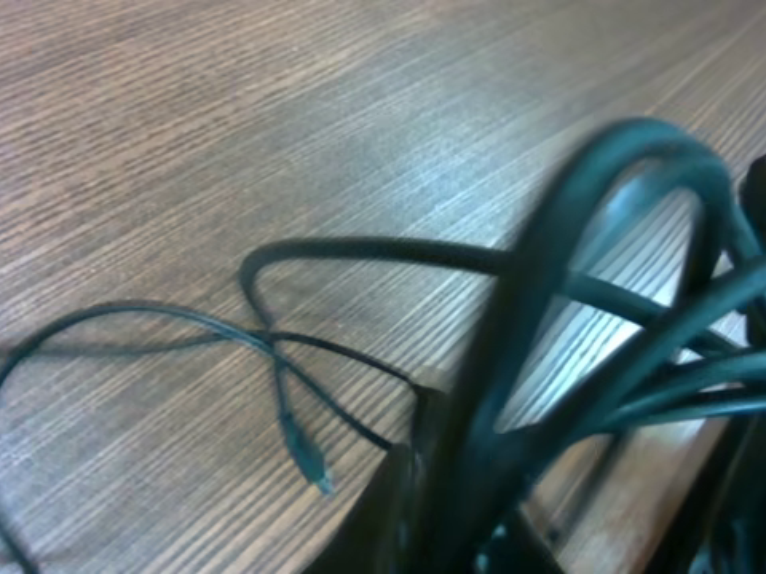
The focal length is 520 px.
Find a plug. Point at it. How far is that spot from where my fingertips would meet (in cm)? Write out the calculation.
Where the fingertips would meet: at (435, 471), depth ≈ 9.5 cm
Plug: at (304, 448), depth ≈ 23.4 cm
Forward = object depth - fingertip depth = 23.4 - 9.5 = 13.9 cm
Right of the fingertips ≈ -6.1 cm
Down from the fingertips ≈ 3.9 cm
Straight-line distance = √(forward² + right² + down²) = √(13.9² + (-6.1)² + 3.9²) = 15.7 cm
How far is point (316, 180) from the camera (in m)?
0.25
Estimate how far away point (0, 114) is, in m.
0.19
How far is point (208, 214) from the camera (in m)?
0.23
